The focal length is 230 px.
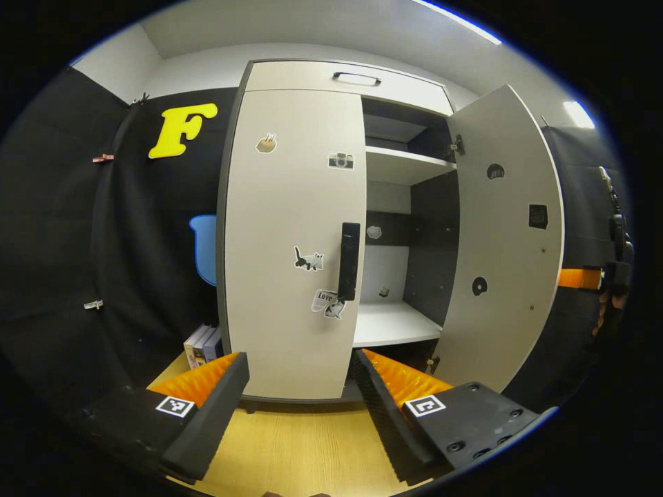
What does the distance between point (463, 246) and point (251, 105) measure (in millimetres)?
574

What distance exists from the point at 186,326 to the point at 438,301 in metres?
0.934

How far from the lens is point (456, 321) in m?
0.436

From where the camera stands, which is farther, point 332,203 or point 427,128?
point 427,128

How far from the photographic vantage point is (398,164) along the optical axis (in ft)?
1.626

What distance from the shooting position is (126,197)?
608mm

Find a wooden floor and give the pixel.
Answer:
(302, 449)

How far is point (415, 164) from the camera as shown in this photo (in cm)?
47.9

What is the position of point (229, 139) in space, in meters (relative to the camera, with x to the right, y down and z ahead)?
(-0.189, -0.243, 0.347)

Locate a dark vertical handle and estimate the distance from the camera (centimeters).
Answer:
(349, 261), 36.7 centimeters

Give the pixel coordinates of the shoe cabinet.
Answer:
(302,76)

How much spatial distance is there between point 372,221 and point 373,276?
0.685 ft

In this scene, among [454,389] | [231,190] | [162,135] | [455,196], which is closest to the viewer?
[454,389]

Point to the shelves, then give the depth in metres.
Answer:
[405, 166], 0.501 metres

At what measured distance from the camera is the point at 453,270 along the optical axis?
492mm

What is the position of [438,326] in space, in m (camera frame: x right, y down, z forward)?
(0.305, 0.238, 0.529)

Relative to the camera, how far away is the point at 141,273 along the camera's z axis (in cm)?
65.8

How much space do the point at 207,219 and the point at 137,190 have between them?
382 millimetres

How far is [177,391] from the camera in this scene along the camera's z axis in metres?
0.068

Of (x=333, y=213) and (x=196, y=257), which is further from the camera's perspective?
(x=196, y=257)

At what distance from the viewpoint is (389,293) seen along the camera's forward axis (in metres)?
0.757

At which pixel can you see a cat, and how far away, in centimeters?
[308, 260], 39.2 centimeters
